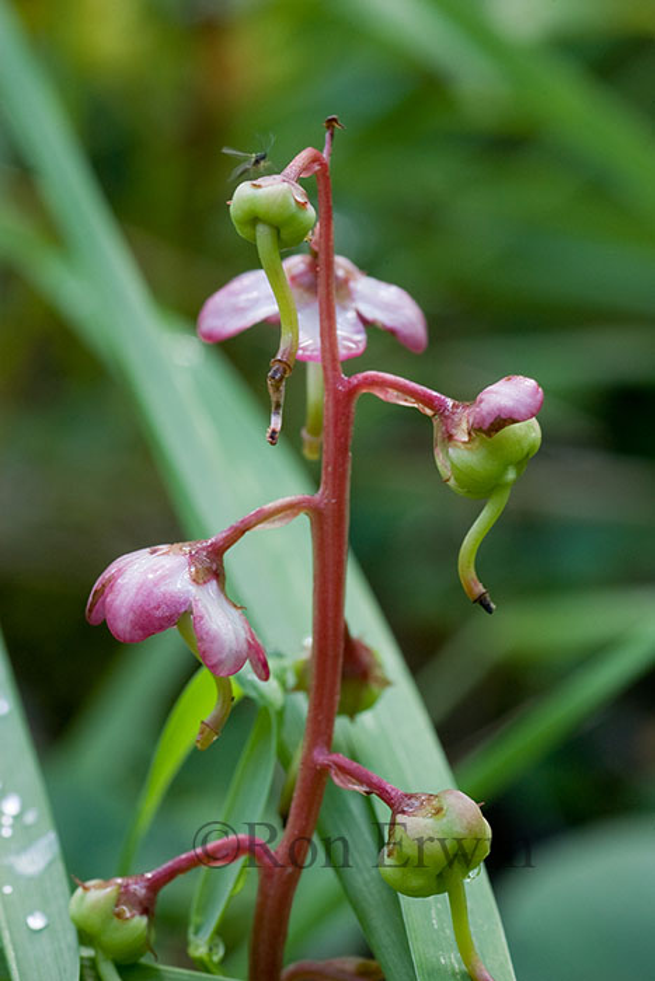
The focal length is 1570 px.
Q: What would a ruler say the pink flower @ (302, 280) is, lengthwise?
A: The longest side of the pink flower @ (302, 280) is approximately 0.5 inches.
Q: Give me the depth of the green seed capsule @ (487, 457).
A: The scene depth at the green seed capsule @ (487, 457) is 3.2 inches.
